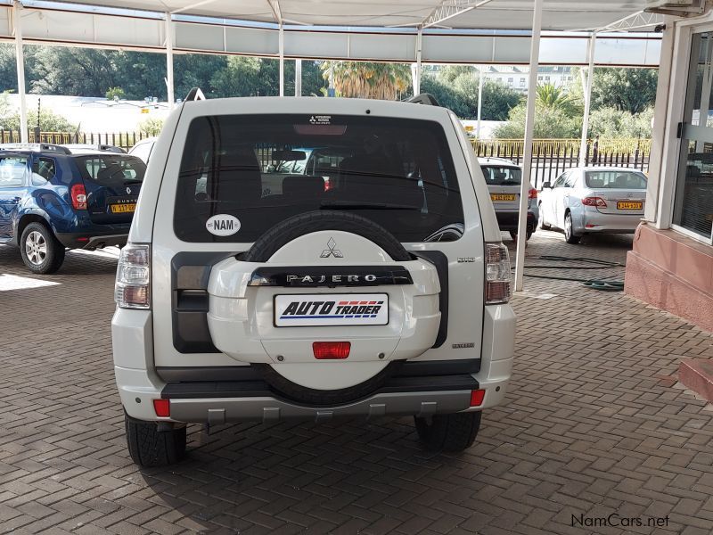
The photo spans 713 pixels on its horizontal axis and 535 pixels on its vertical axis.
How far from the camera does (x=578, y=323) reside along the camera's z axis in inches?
336

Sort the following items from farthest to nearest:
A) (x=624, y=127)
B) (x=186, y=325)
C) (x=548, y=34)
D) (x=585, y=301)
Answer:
(x=624, y=127), (x=548, y=34), (x=585, y=301), (x=186, y=325)

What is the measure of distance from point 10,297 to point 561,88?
57.6 metres

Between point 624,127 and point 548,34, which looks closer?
point 548,34

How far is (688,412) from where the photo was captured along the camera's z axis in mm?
5676

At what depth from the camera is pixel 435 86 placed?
3091 inches

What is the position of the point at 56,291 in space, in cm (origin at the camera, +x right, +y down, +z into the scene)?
(-383, 30, 1003)

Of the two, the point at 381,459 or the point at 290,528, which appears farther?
the point at 381,459

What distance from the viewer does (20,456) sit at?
469 cm

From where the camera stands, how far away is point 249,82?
72.7 metres

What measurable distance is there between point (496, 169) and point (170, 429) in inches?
459

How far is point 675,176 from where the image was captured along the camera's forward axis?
9.59m

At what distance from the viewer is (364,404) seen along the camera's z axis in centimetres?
374

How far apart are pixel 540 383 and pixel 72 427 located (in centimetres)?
353

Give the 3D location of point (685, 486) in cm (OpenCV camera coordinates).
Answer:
(184, 122, 438)

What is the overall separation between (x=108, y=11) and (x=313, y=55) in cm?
617

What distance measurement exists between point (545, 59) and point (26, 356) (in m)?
20.6

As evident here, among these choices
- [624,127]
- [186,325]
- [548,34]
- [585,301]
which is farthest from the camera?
[624,127]

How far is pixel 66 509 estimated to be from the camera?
13.1ft

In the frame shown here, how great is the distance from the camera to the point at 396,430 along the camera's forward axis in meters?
5.21

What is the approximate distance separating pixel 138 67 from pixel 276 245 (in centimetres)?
7338

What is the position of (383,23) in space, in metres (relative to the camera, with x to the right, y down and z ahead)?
(0.76, -6.81, 21.92)

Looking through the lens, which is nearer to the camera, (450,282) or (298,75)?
(450,282)
